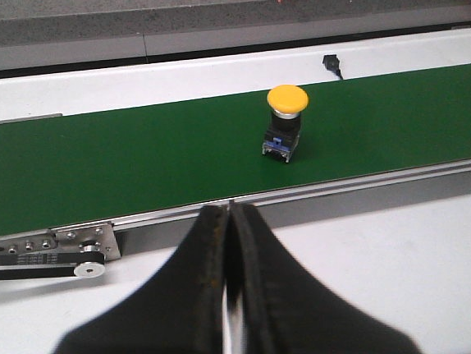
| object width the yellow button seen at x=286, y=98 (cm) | 3.6 |
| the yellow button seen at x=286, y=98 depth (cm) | 36.5 |
